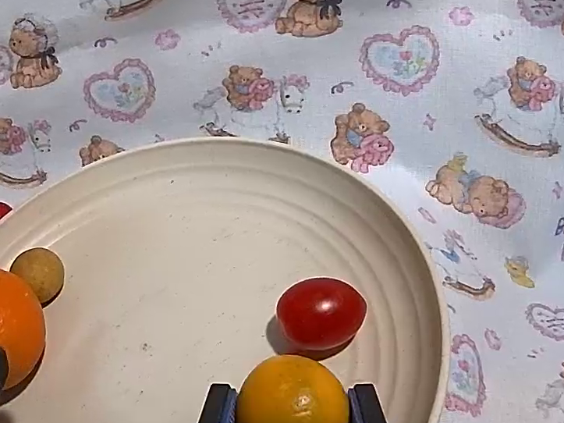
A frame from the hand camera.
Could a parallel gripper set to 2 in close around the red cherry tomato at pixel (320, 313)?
Yes.
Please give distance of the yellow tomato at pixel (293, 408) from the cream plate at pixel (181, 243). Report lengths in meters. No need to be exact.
0.11
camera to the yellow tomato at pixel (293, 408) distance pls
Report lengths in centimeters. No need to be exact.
11
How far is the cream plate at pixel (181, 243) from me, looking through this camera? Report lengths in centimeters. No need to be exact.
19
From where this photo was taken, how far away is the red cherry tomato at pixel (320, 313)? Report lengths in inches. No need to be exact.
6
